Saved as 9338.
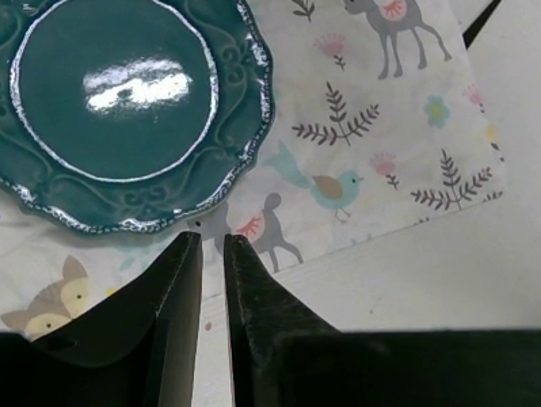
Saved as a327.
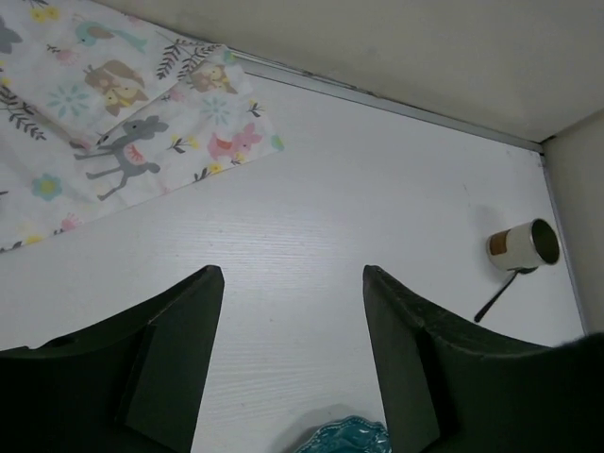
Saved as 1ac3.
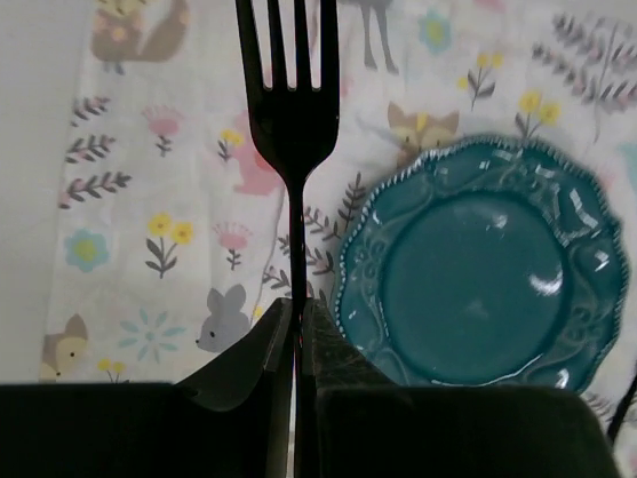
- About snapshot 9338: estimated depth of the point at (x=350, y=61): 41.3 cm.
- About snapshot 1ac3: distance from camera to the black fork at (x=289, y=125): 12.0 cm.
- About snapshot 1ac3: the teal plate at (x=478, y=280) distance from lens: 30.3 cm.
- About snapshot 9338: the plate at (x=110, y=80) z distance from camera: 34.2 cm.
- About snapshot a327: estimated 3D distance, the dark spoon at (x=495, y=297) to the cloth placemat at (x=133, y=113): 60.1 cm.
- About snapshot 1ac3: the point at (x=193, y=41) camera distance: 26.8 cm.
